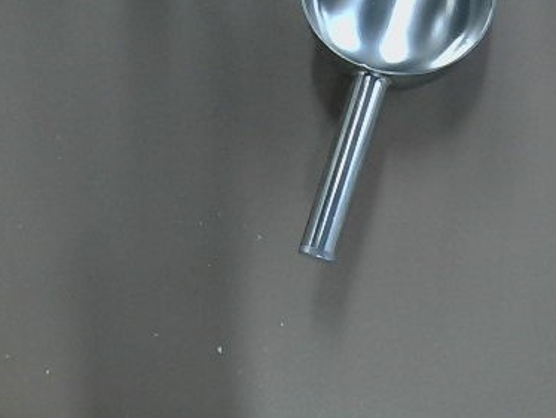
Give the 3D distance separating the spot at (40, 351) and the spot at (326, 33). In inches, please.
around 9.3 inches
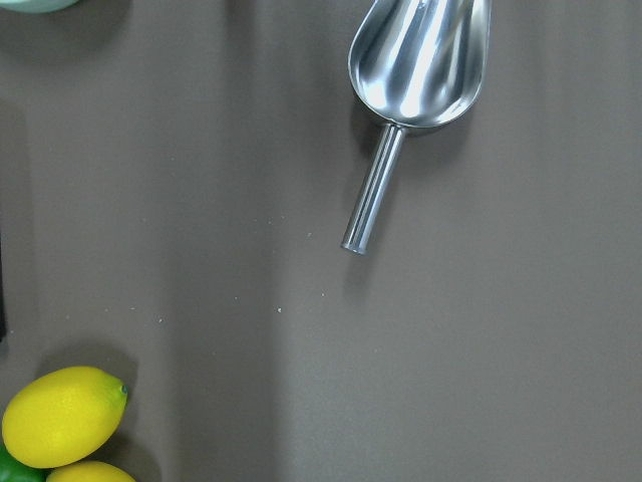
Give the 3D distance separating the spot at (607, 56) and the spot at (536, 254). In inches, please.
around 6.7 inches
